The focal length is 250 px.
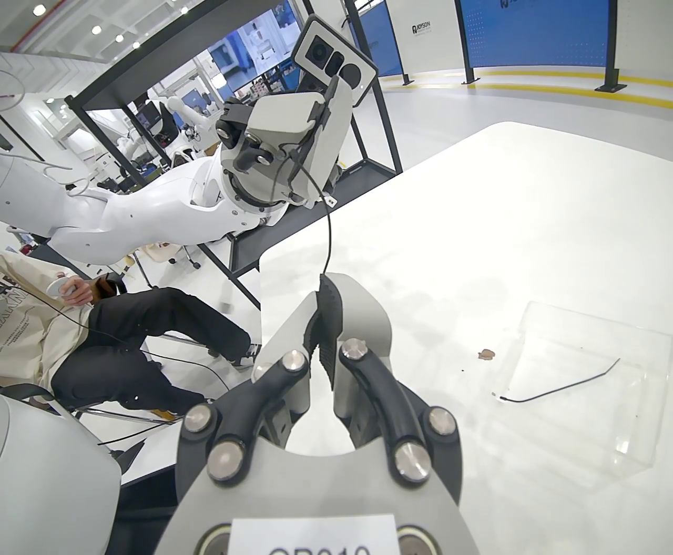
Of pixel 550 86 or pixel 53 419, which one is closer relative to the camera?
pixel 53 419

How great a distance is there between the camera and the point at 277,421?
0.251 ft

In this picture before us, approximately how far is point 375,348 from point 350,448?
189 millimetres

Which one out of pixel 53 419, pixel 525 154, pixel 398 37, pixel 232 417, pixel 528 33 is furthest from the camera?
pixel 398 37

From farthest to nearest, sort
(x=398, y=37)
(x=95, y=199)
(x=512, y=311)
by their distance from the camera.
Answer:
(x=398, y=37)
(x=95, y=199)
(x=512, y=311)

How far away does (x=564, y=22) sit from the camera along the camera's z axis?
42.96 inches

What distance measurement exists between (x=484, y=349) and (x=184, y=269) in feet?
5.890

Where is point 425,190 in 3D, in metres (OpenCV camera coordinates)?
(0.164, -0.135, 0.439)

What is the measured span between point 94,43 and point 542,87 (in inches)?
185.64

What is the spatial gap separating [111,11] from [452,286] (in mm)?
4685

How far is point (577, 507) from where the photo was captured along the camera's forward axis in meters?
0.145

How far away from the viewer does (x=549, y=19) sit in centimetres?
114.4

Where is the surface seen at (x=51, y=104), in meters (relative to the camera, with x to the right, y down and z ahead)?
(-2.896, -1.731, 2.461)

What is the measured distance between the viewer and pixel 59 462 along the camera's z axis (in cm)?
26.1

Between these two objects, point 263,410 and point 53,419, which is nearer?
point 263,410

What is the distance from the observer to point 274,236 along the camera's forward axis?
32.90 inches

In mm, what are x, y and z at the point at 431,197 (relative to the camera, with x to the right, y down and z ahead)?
(167, -117, 420)

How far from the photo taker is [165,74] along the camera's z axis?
0.686 meters

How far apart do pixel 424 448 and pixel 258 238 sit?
872 millimetres

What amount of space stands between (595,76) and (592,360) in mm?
1784

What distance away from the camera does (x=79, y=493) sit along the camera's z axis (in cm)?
26.9

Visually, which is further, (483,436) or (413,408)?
(483,436)

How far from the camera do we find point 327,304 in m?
0.105
